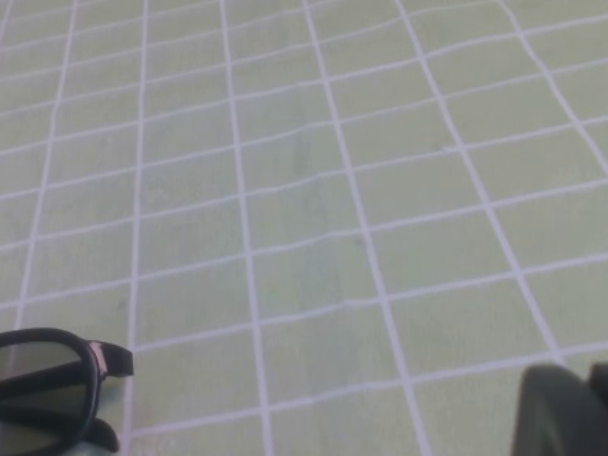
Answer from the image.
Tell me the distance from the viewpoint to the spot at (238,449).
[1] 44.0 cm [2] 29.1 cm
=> 2
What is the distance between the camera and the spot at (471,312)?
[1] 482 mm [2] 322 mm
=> 2
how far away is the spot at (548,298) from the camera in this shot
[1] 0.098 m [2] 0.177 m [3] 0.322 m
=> 3
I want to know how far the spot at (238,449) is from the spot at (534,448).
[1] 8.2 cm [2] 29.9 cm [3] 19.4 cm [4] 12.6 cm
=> 3
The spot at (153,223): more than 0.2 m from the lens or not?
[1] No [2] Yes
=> 2
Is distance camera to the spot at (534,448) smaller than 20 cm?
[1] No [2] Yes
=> 2
